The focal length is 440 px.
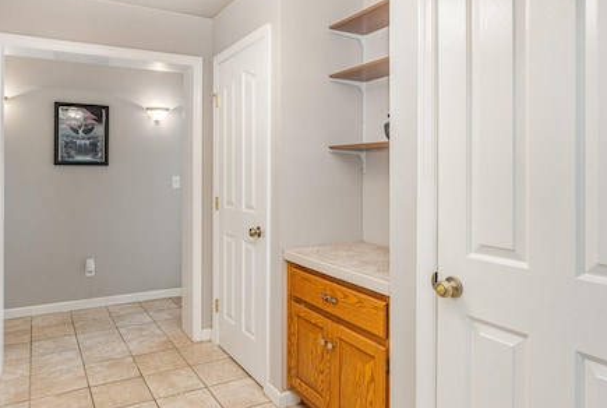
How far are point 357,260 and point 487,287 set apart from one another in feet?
2.86

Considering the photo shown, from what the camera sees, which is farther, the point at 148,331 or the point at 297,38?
the point at 148,331

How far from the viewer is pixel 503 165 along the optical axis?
4.28 ft

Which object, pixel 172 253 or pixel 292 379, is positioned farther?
pixel 172 253

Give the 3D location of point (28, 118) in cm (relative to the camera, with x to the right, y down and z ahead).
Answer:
(-241, -75, 361)

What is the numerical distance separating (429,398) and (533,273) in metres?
0.59

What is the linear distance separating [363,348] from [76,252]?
3068 mm

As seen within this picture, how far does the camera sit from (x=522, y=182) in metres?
1.27

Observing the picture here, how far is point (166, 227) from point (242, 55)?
2.25 m

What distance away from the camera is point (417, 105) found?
4.97ft

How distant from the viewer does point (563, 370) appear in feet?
3.95

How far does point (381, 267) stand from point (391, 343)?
1.22 ft

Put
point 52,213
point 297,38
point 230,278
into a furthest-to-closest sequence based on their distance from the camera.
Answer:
point 52,213
point 230,278
point 297,38

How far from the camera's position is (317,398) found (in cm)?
227

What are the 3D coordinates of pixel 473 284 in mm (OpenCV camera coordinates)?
(510, 238, 1407)

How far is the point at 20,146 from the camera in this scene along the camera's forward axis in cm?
360

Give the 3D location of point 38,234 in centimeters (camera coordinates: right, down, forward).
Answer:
(-235, 27, 374)

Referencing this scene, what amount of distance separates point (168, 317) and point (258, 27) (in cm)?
258

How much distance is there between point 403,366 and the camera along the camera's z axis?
1664 millimetres

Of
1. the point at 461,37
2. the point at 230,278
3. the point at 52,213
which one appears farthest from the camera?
the point at 52,213

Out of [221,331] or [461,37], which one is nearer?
[461,37]

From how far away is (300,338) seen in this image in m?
2.39

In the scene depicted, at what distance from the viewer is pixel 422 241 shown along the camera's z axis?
1543 mm
